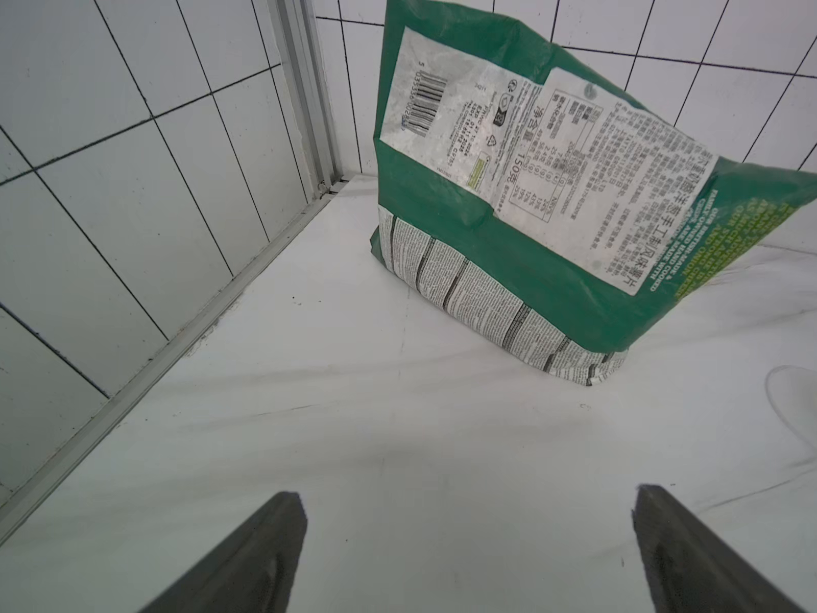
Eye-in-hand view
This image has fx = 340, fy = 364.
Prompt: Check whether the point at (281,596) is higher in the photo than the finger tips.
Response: no

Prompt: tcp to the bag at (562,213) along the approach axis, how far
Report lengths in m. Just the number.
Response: 0.120

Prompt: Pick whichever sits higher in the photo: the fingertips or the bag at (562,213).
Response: the bag at (562,213)

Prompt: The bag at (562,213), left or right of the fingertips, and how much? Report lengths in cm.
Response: 5.7 to the right

